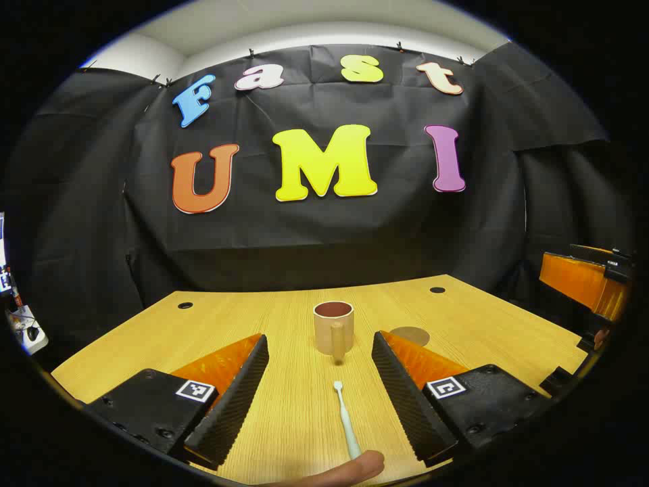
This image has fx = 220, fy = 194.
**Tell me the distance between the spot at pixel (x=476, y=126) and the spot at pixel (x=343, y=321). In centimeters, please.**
102.9

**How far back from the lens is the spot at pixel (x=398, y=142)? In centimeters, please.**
67.7

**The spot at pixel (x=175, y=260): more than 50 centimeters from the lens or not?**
yes

